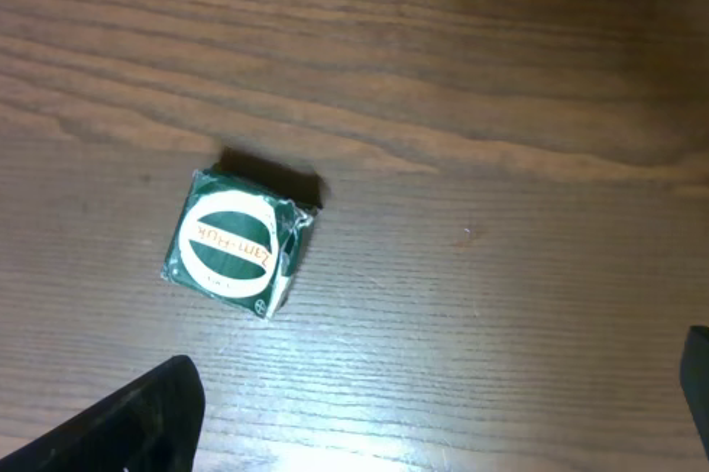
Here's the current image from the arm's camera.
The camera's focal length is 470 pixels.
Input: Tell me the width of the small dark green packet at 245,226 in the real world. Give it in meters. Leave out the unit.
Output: 0.06
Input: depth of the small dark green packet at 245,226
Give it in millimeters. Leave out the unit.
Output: 239
